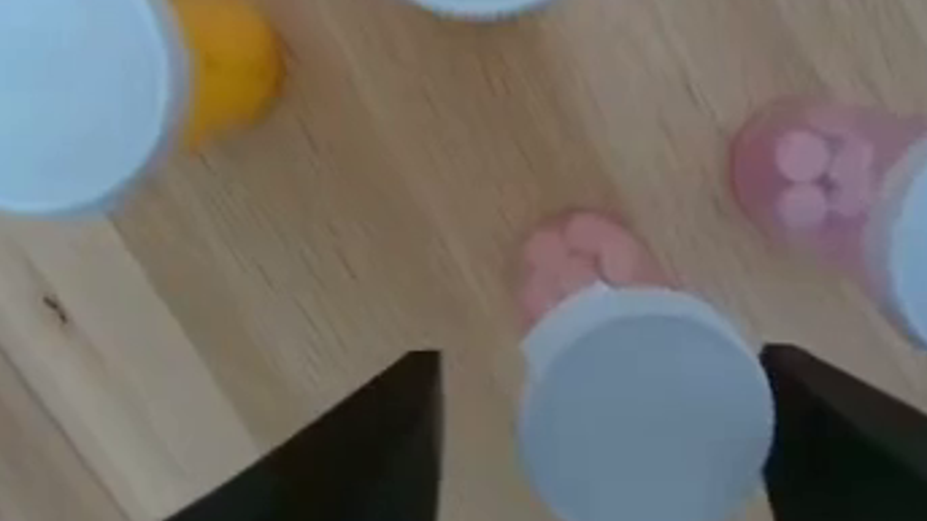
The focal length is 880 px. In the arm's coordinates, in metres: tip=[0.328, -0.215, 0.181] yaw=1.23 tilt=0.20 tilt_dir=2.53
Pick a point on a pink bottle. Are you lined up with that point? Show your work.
Pink bottle: at (644, 417)
Going straight down, the gripper lands at: (606, 384)
Offset right in the picture ≈ 0.001 m
Offset up in the picture ≈ 0.003 m
Picture right, in the arm's axes = (cos(yaw), sin(yaw)) = (cos(1.23), sin(1.23)) = (0.334, 0.942)
Picture up, in the arm's axes = (-sin(yaw), cos(yaw)) = (-0.942, 0.334)
Move = offset right * picture right + offset up * picture up = 0.001 * (0.334, 0.942) + 0.003 * (-0.942, 0.334) = (-0.002, 0.002) m
Goal = tip + move = (0.328, -0.215) + (-0.002, 0.002) = (0.326, -0.213) m
Length of the move = sqrt((-0.002)^2 + 0.002^2) = 0.003 m
Lined up (within 0.02 m)? 0.003 < 0.02, so yes
